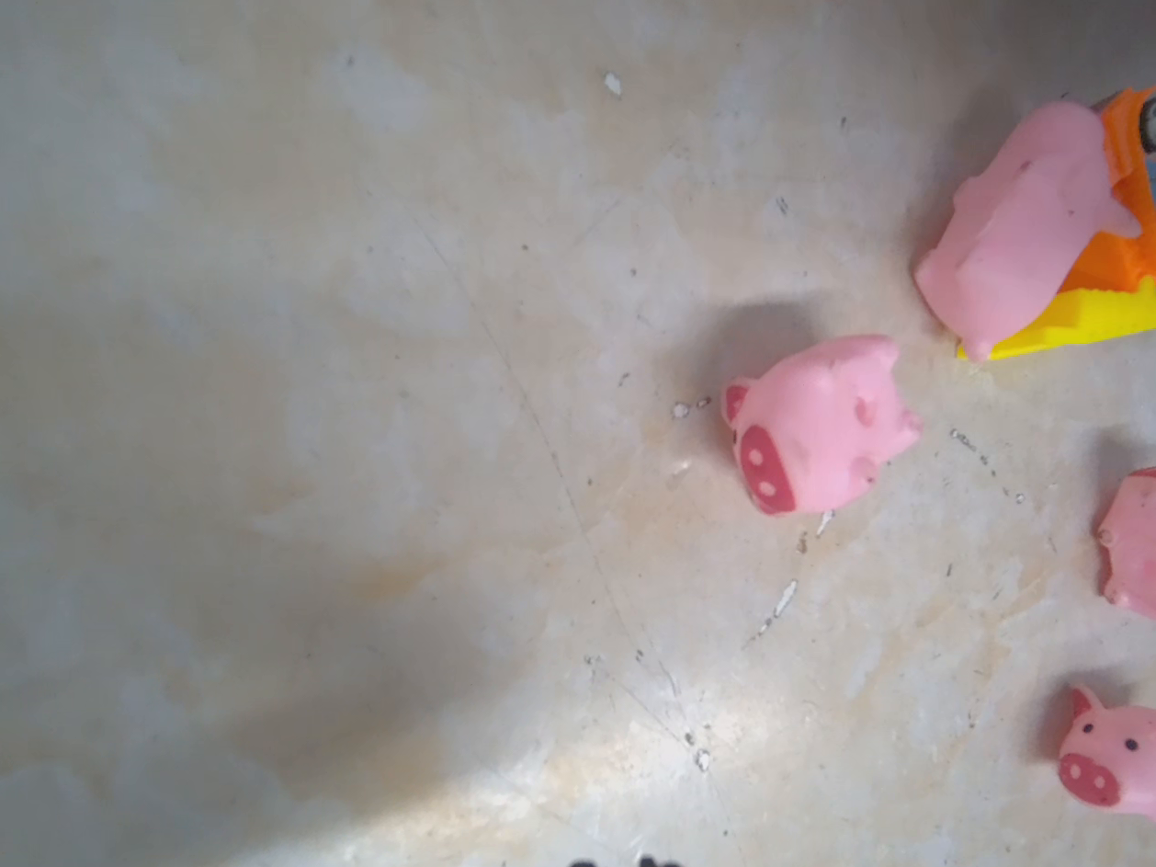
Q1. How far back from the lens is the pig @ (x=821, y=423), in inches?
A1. 4.7 in

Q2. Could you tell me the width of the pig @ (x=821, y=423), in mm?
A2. 38 mm

